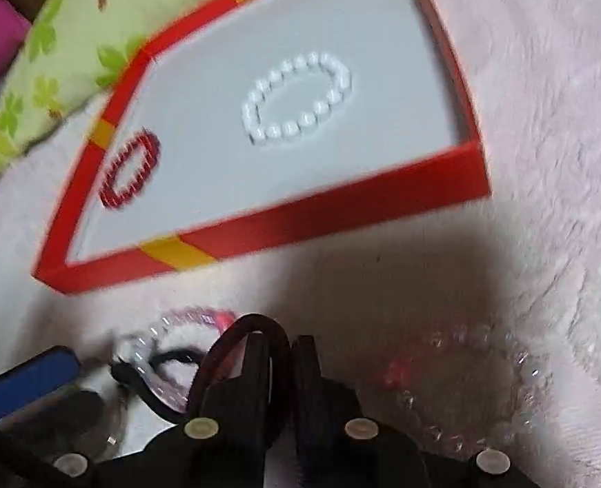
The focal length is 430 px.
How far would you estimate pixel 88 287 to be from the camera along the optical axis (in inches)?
9.52

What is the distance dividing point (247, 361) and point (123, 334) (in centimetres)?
13.3

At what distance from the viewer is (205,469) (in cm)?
7.4

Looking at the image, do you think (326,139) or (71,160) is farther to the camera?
(71,160)

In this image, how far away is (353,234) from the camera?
0.170 meters

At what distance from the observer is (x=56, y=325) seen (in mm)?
254

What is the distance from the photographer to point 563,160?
0.462ft

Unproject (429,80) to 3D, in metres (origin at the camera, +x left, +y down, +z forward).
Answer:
(-0.063, -0.078, 0.187)

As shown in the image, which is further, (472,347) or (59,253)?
(59,253)

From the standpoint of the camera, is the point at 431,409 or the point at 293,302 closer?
the point at 431,409

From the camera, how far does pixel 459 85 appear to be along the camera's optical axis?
15.6cm

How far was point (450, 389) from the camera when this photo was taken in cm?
12.3

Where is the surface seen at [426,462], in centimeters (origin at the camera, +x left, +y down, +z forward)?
(-2.6, 4.4, 7.5)

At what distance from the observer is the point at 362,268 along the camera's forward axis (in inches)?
6.35

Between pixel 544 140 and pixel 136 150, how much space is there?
271 mm

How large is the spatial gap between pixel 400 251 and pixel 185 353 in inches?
4.04

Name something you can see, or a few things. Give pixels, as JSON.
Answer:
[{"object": "bangle", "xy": [229, 357]}]
